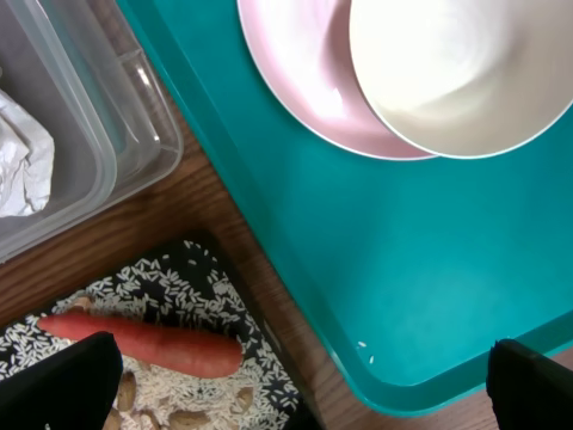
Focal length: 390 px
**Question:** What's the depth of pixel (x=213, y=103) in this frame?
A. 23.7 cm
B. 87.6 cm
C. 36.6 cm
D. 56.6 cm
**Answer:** A. 23.7 cm

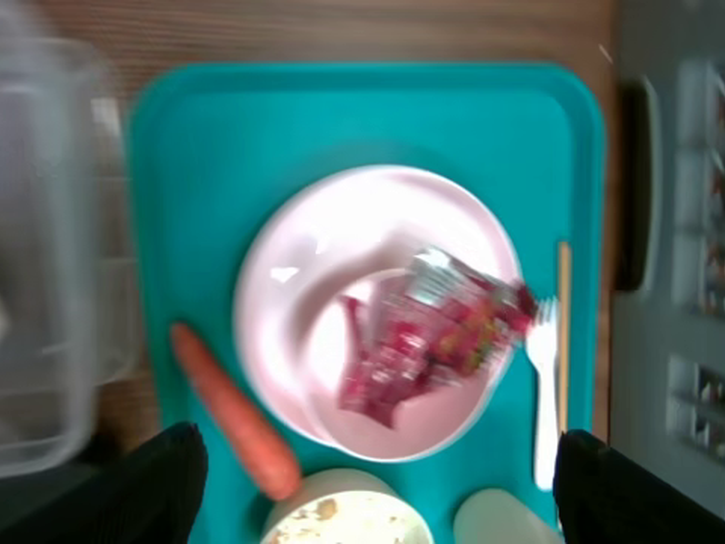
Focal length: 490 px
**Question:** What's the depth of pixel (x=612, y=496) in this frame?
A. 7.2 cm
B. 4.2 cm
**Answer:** A. 7.2 cm

